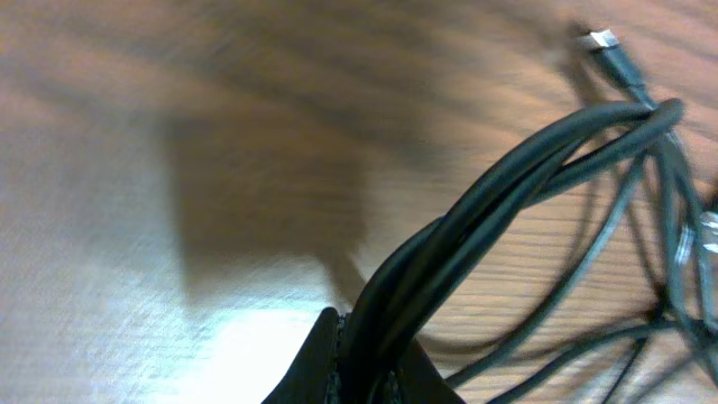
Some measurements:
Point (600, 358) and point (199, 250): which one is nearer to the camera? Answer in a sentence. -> Between point (600, 358) and point (199, 250), the one more in the foreground is point (199, 250).
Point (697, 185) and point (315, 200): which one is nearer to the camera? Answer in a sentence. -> Between point (697, 185) and point (315, 200), the one more in the foreground is point (315, 200).
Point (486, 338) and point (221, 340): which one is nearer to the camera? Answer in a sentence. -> Between point (486, 338) and point (221, 340), the one more in the foreground is point (221, 340).
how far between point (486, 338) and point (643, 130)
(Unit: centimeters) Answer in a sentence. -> The segment joining point (486, 338) and point (643, 130) has a length of 9.5 centimetres.
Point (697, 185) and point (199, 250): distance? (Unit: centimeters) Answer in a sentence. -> Point (199, 250) lies at a distance from point (697, 185) of about 19.9 centimetres.
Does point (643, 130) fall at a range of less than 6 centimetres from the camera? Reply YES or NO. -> NO
